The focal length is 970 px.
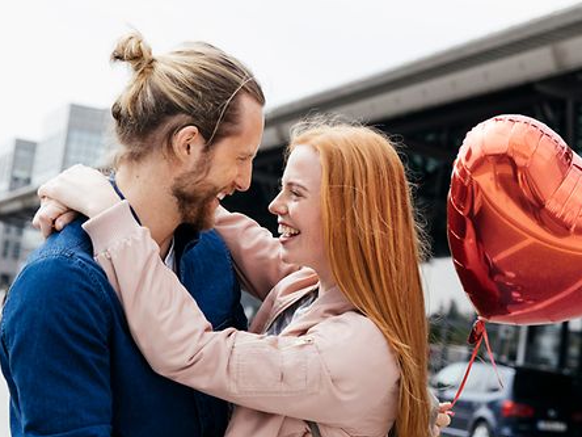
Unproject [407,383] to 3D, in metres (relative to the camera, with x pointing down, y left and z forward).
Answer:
(0.35, -0.25, 2.05)

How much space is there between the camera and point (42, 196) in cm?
215

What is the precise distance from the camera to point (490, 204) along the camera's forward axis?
2426 mm

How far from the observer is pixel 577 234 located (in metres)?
2.37

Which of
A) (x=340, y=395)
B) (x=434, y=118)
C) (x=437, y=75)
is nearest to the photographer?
(x=340, y=395)

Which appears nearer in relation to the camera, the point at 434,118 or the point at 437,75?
the point at 437,75

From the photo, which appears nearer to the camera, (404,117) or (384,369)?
(384,369)

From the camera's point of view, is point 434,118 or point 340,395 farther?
point 434,118

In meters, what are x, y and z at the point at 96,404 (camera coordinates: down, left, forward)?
(0.35, 0.36, 1.81)

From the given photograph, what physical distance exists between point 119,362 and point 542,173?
44.8 inches

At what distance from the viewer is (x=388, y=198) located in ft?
6.92

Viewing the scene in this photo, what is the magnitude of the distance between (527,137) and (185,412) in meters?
1.07

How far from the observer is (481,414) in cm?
1627

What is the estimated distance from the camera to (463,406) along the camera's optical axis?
55.0 ft

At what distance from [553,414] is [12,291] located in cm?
1553

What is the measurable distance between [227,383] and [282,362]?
12 cm

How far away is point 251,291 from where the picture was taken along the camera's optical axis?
107 inches

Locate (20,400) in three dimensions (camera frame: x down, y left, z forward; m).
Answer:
(0.35, 0.52, 1.88)

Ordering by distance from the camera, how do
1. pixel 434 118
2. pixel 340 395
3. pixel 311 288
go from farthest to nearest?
pixel 434 118 → pixel 311 288 → pixel 340 395

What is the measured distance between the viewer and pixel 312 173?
83.8 inches

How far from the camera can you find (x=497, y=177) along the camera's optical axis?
2399 millimetres

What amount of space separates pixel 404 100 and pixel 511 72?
130 inches

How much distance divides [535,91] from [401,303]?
16044 millimetres
